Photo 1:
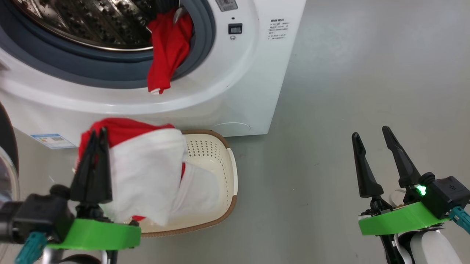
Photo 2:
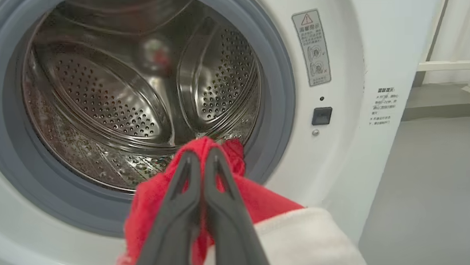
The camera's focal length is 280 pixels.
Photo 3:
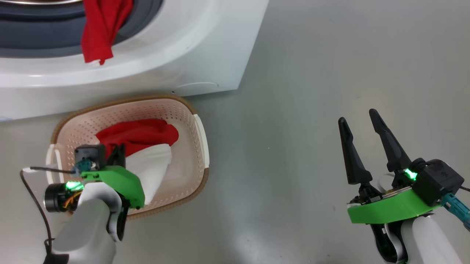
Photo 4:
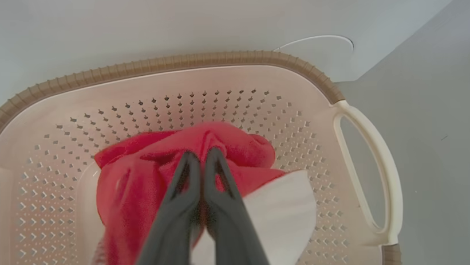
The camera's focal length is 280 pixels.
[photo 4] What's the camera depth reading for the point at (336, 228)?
Around 8.4 inches.
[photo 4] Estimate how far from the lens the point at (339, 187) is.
8.5 inches or so.
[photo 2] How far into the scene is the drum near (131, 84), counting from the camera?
It's roughly 24.7 inches from the lens.
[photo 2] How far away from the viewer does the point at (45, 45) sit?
That's 21.7 inches.
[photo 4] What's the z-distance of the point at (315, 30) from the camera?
That's 11.2 inches.
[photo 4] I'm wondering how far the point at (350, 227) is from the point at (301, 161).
It comes to 2.5 inches.
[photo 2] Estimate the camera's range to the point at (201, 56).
It's about 24.4 inches away.
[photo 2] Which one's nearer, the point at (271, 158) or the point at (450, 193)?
That would be the point at (271, 158).
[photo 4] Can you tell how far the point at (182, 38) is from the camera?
The point at (182, 38) sits about 9.9 inches away.
